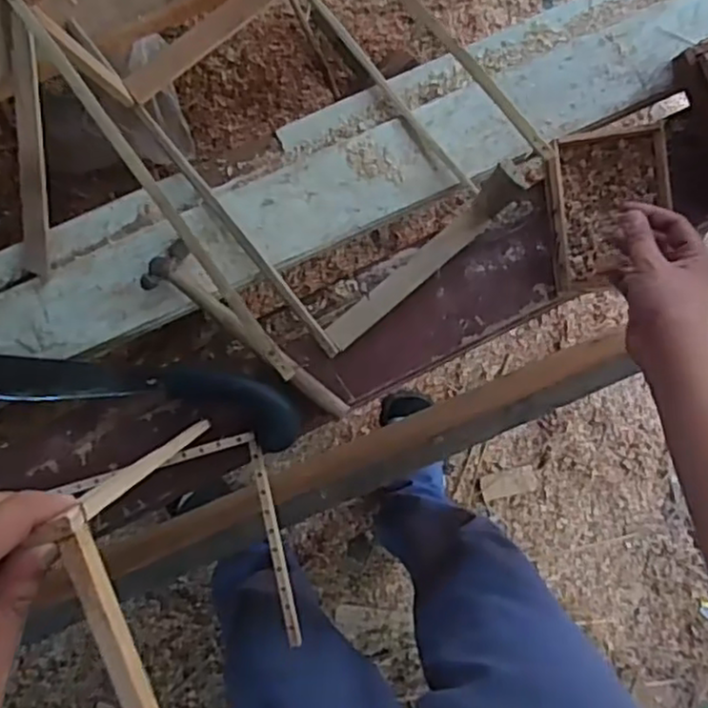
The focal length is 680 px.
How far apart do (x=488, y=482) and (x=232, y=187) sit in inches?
33.95

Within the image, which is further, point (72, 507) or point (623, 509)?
point (623, 509)

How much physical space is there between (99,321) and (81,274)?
0.168 ft

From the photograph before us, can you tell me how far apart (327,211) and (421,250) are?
0.108 meters

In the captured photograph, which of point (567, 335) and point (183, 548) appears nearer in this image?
point (183, 548)

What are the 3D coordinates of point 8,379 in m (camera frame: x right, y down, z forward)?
(-0.354, 0.022, 0.729)

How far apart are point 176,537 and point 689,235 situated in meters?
0.608

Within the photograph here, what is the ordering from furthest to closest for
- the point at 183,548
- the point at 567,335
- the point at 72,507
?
the point at 567,335, the point at 183,548, the point at 72,507

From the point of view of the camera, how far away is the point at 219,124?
1.083 meters

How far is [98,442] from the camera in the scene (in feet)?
2.389

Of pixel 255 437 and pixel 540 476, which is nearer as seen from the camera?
pixel 255 437

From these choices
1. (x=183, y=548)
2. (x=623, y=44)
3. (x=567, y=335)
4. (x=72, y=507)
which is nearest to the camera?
(x=72, y=507)

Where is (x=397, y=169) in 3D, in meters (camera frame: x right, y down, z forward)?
(0.047, -0.194, 0.687)

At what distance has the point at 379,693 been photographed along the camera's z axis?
689 millimetres

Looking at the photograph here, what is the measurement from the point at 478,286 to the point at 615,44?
292mm

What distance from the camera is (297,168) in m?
0.691

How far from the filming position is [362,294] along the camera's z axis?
0.701m

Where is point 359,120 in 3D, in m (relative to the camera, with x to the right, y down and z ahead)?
(0.007, -0.244, 0.682)

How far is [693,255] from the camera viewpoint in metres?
0.544

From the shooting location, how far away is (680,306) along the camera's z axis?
50.1 cm

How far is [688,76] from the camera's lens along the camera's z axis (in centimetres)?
64.8

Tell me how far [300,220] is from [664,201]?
0.372 meters

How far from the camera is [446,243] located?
68.1 centimetres
